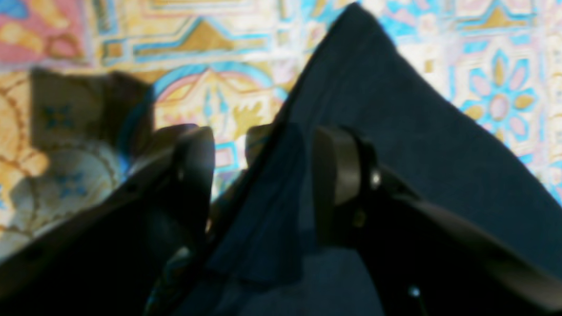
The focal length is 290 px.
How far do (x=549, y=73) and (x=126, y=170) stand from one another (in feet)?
0.90

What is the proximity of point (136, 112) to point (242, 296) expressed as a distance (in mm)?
96

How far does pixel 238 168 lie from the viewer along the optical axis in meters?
0.14

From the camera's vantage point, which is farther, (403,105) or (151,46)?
(403,105)

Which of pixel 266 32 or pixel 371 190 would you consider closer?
pixel 371 190

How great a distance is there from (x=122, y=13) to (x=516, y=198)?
248mm

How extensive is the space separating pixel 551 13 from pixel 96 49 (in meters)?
0.28

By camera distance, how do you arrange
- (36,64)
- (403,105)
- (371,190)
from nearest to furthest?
(371,190), (36,64), (403,105)

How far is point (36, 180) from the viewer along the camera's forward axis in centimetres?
11.2

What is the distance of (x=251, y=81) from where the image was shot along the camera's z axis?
13.6cm

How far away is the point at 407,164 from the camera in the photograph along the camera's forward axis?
156 millimetres

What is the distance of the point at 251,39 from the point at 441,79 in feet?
0.39

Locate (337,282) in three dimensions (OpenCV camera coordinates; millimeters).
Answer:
(28, 62, 143)

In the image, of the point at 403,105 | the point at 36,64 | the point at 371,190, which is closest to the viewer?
the point at 371,190

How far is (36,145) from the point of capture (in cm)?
11.2

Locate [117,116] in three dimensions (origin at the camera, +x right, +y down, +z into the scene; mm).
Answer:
(-70, -18, 120)

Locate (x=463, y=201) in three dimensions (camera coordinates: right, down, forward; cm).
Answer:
(10.7, 2.5, 16.9)

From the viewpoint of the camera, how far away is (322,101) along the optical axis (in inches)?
5.89

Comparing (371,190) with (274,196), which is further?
(274,196)

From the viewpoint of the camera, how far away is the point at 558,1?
0.20 m

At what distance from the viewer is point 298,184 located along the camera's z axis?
0.444 ft

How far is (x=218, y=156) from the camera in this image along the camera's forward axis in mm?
133

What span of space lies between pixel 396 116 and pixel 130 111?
13.5cm
